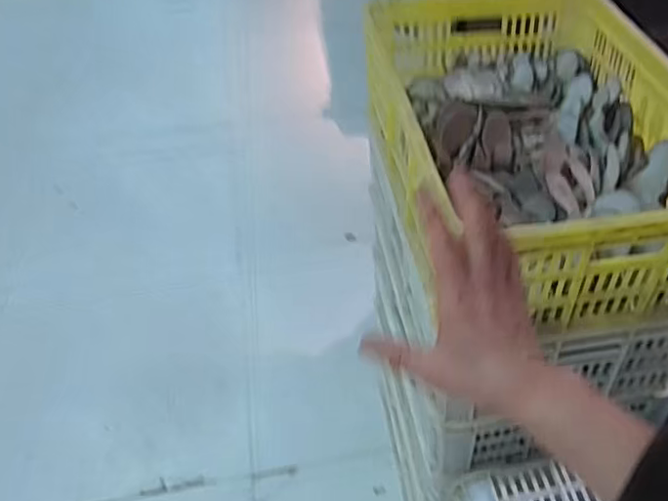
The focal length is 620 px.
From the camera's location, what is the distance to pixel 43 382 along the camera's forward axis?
2001mm

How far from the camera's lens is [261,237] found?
241.2 centimetres

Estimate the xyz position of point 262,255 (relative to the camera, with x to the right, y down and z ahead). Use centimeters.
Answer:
(-24.5, 2.7, 231.0)

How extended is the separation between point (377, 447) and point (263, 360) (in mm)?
459

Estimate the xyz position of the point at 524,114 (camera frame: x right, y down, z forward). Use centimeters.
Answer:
(29.7, -20.7, 95.8)

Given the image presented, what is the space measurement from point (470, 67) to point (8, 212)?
2.162 meters

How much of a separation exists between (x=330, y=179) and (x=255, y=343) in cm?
90.5

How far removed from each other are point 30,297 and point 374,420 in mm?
1326

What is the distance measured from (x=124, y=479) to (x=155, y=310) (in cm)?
64.0

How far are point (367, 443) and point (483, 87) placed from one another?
3.333 feet

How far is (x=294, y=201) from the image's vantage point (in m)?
2.553

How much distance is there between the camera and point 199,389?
186.7 cm

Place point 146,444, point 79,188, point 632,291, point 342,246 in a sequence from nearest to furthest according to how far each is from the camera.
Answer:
point 632,291 → point 146,444 → point 342,246 → point 79,188

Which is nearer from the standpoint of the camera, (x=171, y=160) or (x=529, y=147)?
(x=529, y=147)

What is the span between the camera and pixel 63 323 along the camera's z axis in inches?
86.18

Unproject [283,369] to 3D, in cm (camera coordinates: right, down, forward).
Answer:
(-14.2, 36.0, 186.6)

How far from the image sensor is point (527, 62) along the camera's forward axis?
1.071 metres

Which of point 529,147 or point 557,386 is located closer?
point 557,386

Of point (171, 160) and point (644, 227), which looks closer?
point (644, 227)

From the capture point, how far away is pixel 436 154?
2.797 feet

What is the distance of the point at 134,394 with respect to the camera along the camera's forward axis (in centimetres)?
189.0

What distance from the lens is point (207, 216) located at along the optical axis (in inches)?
100.84

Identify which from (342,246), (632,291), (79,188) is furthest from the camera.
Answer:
(79,188)
